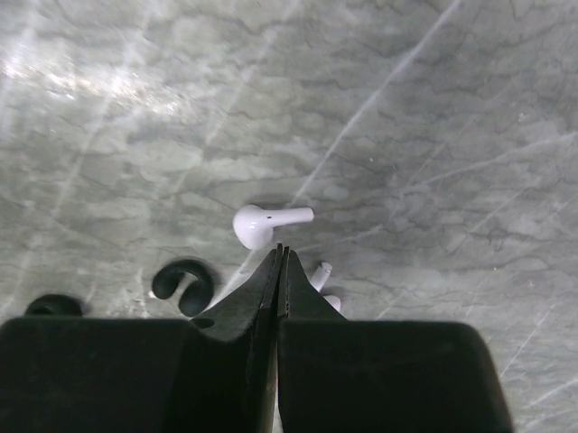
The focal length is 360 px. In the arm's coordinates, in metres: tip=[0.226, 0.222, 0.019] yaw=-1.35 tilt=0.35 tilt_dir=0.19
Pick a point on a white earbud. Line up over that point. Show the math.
White earbud: pixel (254, 223)
Going straight down, the gripper lands at: (283, 246)
Offset right in the picture ≈ -0.011 m
Offset up in the picture ≈ 0.016 m
Picture right, in the arm's axes = (cos(yaw), sin(yaw)) = (cos(-1.35), sin(-1.35)) = (0.219, -0.976)
Picture up, in the arm's axes = (-sin(yaw), cos(yaw)) = (0.976, 0.219)
Move = offset right × picture right + offset up × picture up = -0.011 × (0.219, -0.976) + 0.016 × (0.976, 0.219) = (0.013, 0.014) m
Goal = tip + move = (0.226, 0.222) + (0.013, 0.014) = (0.239, 0.236) m
Distance to move = √(0.013² + 0.014²) = 0.019 m
Already lined up (within 0.02 m)? 0.019 < 0.02, so yes
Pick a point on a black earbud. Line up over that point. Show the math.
Black earbud: pixel (195, 299)
Going straight down, the gripper lands at: (283, 246)
Offset right in the picture ≈ -0.038 m
Offset up in the picture ≈ -0.019 m
Picture right, in the arm's axes = (cos(yaw), sin(yaw)) = (cos(-1.35), sin(-1.35)) = (0.219, -0.976)
Picture up, in the arm's axes = (-sin(yaw), cos(yaw)) = (0.976, 0.219)
Move = offset right × picture right + offset up × picture up = -0.038 × (0.219, -0.976) + (-0.019) × (0.976, 0.219) = (-0.027, 0.033) m
Goal = tip + move = (0.226, 0.222) + (-0.027, 0.033) = (0.199, 0.255) m
Distance to move = √((-0.027)² + 0.033²) = 0.043 m
Already lined up (within 0.02 m)? 0.043 ≥ 0.02, so no
